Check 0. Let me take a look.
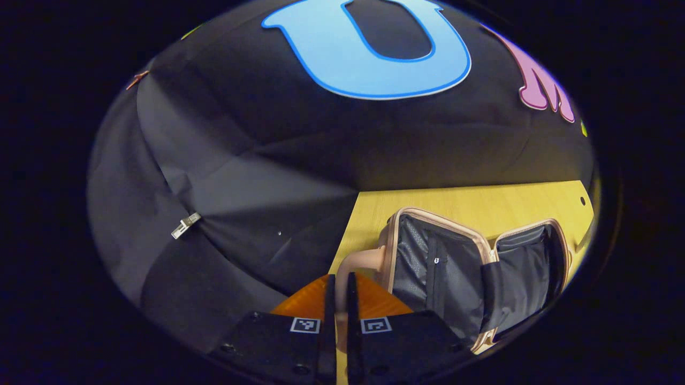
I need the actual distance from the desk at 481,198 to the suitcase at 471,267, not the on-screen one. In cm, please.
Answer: Roughly 25.9 centimeters.
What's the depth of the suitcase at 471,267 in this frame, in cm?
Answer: Roughly 17.6 centimeters.
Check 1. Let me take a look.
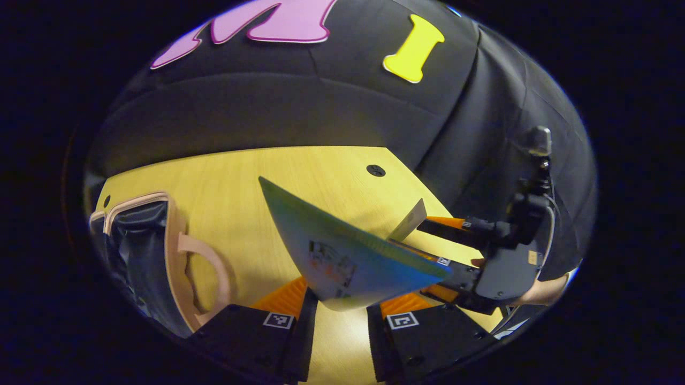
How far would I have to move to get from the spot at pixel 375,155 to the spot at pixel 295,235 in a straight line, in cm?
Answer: Roughly 49.4 centimeters.
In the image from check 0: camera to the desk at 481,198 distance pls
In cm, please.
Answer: Roughly 33.3 centimeters.
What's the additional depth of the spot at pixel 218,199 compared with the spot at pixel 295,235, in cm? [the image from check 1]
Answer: Roughly 20.2 centimeters.
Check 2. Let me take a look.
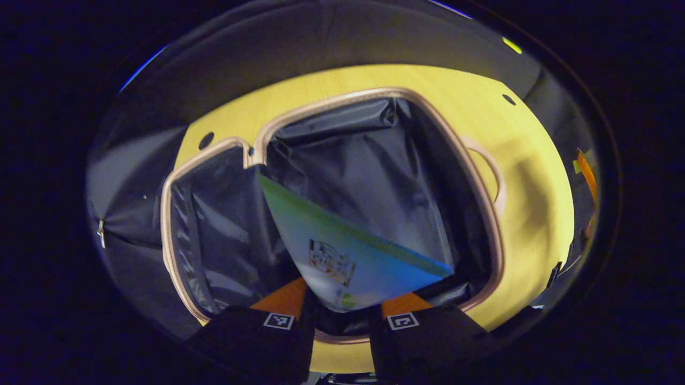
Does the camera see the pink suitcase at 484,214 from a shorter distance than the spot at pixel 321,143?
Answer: Yes.
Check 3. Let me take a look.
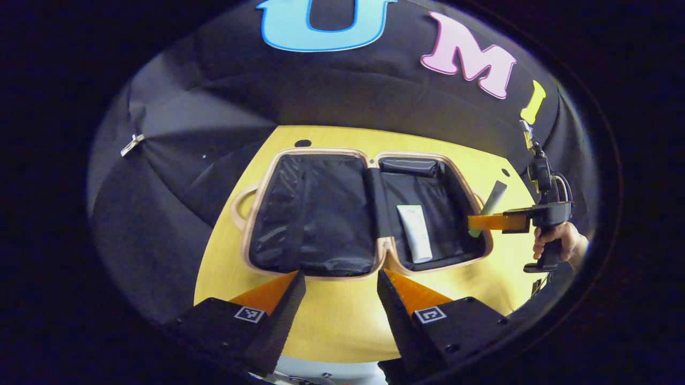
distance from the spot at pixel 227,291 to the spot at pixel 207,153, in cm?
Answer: Roughly 51.5 centimeters.
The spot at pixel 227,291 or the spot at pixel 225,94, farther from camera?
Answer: The spot at pixel 225,94.
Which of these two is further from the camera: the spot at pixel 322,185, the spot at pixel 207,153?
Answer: The spot at pixel 207,153.
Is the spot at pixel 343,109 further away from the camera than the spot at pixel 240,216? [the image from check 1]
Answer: Yes.
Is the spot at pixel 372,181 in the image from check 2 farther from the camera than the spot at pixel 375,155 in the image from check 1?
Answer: No.
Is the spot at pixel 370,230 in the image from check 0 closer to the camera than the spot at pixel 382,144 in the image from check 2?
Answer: No.
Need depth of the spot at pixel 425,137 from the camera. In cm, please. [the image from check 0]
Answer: Roughly 28.1 centimeters.
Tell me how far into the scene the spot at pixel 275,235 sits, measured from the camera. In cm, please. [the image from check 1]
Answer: Roughly 25.8 centimeters.
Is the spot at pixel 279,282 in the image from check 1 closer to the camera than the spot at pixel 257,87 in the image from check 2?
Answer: Yes.
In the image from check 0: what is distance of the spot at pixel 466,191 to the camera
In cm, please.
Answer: Roughly 36.7 centimeters.
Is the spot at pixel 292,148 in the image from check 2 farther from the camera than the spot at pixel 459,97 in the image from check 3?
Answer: No.
